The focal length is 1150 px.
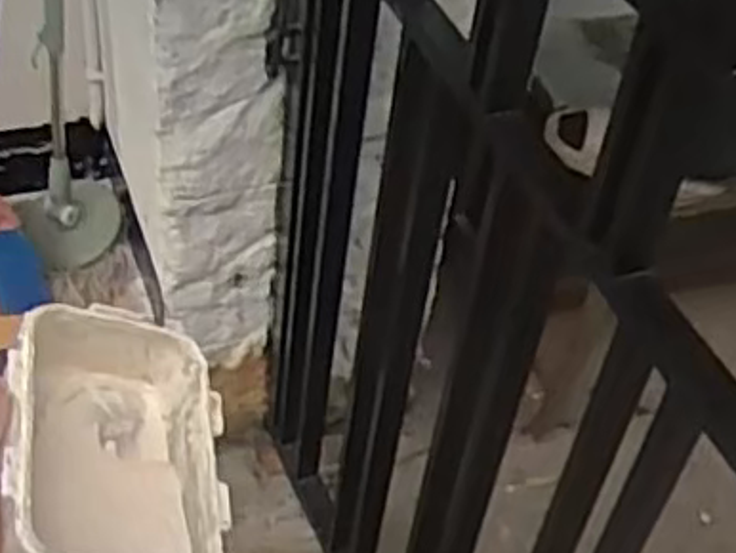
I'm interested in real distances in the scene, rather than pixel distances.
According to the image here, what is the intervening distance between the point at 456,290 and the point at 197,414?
5.477 ft

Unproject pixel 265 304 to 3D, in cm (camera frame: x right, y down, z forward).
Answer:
(-15.5, 4.2, 173.3)

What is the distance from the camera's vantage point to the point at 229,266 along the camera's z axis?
1648 millimetres

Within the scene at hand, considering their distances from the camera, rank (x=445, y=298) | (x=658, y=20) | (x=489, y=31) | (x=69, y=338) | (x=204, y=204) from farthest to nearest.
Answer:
(x=445, y=298)
(x=204, y=204)
(x=489, y=31)
(x=658, y=20)
(x=69, y=338)

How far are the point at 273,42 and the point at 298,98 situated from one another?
0.099m

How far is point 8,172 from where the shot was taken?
1890 mm

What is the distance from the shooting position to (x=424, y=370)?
2.158 meters

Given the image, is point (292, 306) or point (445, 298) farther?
point (445, 298)

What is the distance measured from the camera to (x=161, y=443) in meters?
0.586

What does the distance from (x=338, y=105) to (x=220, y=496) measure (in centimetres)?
100.9

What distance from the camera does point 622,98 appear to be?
0.853 metres

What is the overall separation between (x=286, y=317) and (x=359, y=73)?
47.2cm

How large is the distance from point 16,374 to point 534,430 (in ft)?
5.576

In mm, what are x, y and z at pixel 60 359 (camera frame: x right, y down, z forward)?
(-157, 42, 577)

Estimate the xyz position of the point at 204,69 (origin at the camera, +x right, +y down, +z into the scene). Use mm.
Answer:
(-197, -248, 1392)

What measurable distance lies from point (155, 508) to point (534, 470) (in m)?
1.543

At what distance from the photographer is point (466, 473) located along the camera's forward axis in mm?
1214

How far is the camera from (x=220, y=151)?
58.61 inches

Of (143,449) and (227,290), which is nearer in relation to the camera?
(143,449)

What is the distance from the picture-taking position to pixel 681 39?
758 millimetres

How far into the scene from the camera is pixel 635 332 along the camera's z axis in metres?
0.858

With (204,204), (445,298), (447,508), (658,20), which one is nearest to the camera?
(658,20)
